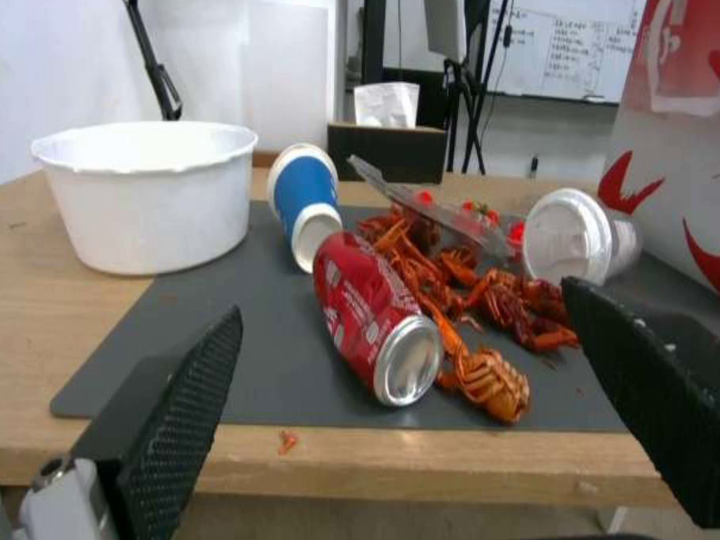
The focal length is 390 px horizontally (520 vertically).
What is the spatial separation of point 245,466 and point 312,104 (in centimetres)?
63.5

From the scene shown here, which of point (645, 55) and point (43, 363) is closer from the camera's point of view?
point (43, 363)

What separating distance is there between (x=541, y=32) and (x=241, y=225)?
2.637 m

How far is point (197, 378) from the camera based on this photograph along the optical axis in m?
0.092

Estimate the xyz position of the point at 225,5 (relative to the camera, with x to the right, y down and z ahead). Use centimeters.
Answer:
(-26.4, -38.9, 75.4)

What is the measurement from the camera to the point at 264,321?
1.155ft

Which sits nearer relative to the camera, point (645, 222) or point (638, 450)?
point (638, 450)

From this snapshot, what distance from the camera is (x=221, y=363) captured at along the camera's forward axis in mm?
105

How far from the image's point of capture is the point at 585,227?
1.182 feet

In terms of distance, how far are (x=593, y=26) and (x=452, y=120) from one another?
1222 millimetres

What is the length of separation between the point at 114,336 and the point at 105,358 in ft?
0.081

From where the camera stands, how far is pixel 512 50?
97.90 inches

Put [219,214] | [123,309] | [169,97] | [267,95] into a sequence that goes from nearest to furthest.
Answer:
1. [123,309]
2. [219,214]
3. [169,97]
4. [267,95]

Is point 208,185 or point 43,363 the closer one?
point 43,363

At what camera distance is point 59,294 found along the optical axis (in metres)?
0.372

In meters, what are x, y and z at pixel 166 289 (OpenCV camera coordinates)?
(-0.192, 0.015, 0.384)

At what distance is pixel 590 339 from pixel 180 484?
0.350 ft

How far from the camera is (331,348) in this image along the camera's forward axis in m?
0.325

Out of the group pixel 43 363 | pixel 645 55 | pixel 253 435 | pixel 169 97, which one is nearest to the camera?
pixel 253 435

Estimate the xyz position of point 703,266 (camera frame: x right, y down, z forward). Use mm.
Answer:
(411, -3, 448)

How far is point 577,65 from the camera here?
8.291ft

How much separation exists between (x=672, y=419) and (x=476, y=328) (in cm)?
28.4

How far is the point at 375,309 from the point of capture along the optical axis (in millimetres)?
285
